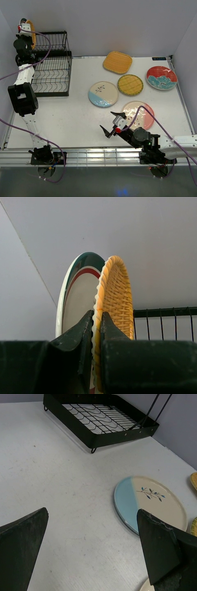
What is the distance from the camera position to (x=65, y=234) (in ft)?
0.821

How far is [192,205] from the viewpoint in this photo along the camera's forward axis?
193mm

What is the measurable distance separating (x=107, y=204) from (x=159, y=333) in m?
0.256

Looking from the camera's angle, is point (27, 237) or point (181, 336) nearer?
point (27, 237)

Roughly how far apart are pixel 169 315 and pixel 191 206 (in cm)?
17.2

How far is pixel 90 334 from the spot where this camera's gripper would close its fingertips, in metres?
0.049

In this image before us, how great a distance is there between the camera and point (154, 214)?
0.687 ft

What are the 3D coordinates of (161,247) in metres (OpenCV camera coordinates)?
(0.092, -0.070, 0.232)

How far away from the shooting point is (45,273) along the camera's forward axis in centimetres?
29.8

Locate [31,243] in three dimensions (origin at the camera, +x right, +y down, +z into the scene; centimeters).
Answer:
(-11.0, -8.5, 26.9)

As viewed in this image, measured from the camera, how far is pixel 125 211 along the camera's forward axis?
0.705 ft

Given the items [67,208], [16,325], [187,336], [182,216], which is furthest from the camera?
[187,336]

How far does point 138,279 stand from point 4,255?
0.213m

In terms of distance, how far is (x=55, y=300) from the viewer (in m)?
0.332

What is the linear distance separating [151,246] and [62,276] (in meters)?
0.162

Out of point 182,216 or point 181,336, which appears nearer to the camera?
point 182,216

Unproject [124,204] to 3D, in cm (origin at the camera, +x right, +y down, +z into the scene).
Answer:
(3.4, -12.0, 21.0)

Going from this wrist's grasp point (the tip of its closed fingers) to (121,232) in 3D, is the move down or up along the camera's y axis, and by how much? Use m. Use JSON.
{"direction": "up", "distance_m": 0.109}

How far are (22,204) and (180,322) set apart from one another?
12.99 inches

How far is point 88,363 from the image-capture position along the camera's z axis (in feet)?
0.295

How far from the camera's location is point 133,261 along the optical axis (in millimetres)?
253

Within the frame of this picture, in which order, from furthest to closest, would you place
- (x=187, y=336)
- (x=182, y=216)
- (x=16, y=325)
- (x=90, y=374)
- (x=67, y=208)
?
1. (x=187, y=336)
2. (x=16, y=325)
3. (x=67, y=208)
4. (x=182, y=216)
5. (x=90, y=374)

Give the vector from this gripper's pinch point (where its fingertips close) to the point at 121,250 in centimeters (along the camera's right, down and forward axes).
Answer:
(3.5, -8.7, 9.8)

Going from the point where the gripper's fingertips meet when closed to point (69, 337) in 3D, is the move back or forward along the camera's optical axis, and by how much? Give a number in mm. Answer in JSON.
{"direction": "back", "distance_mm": 64}

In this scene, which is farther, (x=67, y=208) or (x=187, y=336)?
(x=187, y=336)

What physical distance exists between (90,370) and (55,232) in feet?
0.708

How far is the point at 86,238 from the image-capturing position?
247 millimetres
